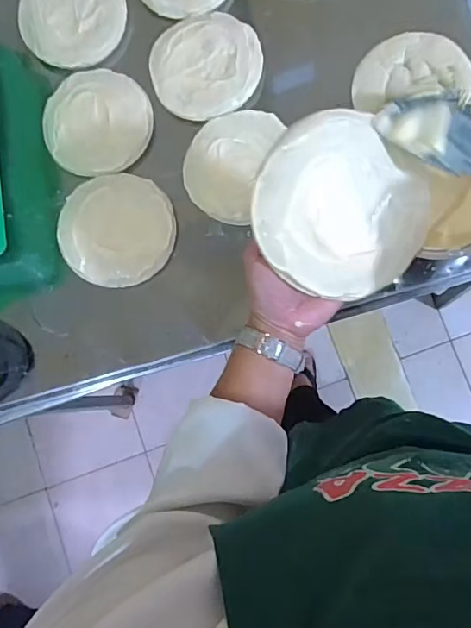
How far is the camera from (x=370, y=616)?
0.592 ft

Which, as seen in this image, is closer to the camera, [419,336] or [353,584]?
[353,584]

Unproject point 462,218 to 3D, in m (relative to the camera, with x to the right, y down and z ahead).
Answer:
(0.268, -0.111, 0.573)

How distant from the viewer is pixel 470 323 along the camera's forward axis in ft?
4.416

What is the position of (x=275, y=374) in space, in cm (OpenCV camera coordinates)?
(3.6, 5.4, 43.3)

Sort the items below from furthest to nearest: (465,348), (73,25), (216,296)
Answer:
(465,348)
(73,25)
(216,296)

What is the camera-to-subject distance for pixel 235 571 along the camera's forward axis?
23.0 centimetres

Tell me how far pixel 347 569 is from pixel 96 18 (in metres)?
0.793

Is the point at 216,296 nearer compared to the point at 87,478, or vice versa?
the point at 216,296

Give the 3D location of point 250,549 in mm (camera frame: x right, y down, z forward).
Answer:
(8, 117, 243)

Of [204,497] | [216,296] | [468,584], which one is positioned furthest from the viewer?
[216,296]

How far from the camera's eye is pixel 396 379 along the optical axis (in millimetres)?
1382

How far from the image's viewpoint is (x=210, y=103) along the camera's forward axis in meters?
0.699

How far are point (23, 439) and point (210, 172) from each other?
1183 mm

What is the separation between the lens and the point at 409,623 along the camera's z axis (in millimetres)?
171

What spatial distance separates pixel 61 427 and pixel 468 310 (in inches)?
47.72

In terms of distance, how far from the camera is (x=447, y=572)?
0.611ft

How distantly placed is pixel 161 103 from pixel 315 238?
0.412m

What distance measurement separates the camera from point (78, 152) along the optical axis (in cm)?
70.4

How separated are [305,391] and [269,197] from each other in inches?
38.43

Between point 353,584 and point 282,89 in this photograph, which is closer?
point 353,584

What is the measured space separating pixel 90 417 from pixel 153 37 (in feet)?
3.502

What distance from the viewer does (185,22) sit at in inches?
28.53
